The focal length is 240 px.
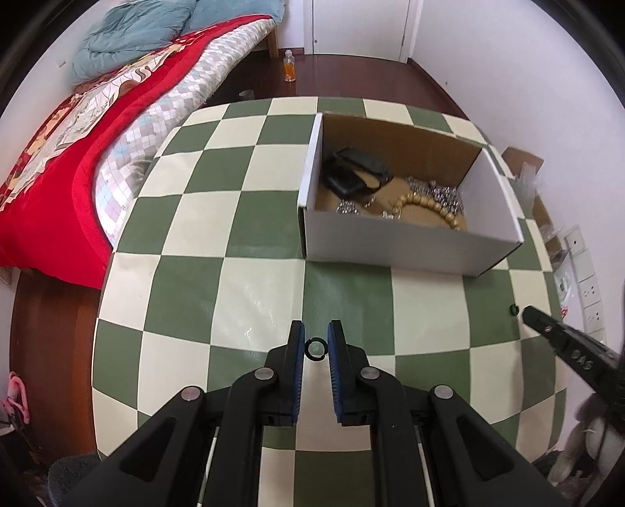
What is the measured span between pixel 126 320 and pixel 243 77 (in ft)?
6.006

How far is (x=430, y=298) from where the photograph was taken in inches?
7.71

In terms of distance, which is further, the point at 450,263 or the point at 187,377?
the point at 450,263

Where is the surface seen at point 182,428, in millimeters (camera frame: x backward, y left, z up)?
(-46, 36, -45)

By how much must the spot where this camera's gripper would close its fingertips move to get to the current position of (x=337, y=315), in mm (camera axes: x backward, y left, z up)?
(-61, -19, -7)

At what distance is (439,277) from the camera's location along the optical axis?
0.204 metres

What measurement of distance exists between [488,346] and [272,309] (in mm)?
207

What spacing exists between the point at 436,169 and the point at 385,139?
0.240 feet

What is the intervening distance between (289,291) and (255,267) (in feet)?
0.126

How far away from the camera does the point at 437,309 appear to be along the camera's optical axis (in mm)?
192

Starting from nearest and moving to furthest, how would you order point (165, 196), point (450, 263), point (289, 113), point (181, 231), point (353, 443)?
point (353, 443), point (450, 263), point (181, 231), point (165, 196), point (289, 113)

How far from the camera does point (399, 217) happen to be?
22.7 cm

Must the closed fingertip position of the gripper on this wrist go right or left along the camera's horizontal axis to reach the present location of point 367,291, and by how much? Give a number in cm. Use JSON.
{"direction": "right", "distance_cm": 4.6}

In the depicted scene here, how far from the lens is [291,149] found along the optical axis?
0.896 feet

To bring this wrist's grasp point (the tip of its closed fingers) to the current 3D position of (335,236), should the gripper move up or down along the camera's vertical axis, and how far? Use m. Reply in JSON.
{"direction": "up", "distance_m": 0.055}

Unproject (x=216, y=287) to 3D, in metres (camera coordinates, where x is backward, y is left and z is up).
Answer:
(-0.200, 0.087, -0.020)

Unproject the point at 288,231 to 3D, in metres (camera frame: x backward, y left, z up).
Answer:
(-0.224, 0.025, 0.031)

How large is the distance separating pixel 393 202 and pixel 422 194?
43 mm

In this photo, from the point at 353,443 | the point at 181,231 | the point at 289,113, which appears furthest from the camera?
the point at 289,113

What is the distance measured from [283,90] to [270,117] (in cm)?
121.0

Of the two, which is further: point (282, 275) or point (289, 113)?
point (289, 113)

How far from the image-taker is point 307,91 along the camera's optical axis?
1162 mm

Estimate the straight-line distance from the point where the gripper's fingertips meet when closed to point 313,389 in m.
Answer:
0.071

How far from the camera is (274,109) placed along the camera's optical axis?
31.8 cm

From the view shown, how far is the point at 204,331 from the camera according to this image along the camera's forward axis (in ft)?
0.604

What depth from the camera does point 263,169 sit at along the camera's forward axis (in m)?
0.258

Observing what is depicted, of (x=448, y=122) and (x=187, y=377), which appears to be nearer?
(x=187, y=377)
